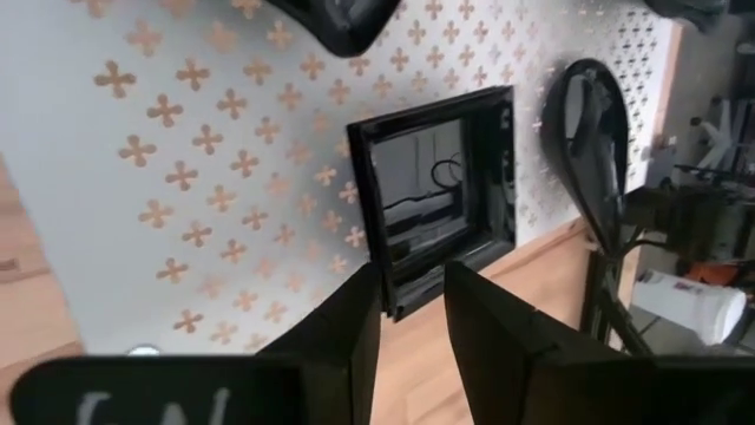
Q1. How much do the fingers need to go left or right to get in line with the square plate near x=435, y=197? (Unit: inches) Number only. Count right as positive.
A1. +0.4

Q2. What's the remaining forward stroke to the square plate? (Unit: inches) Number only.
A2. 1.5

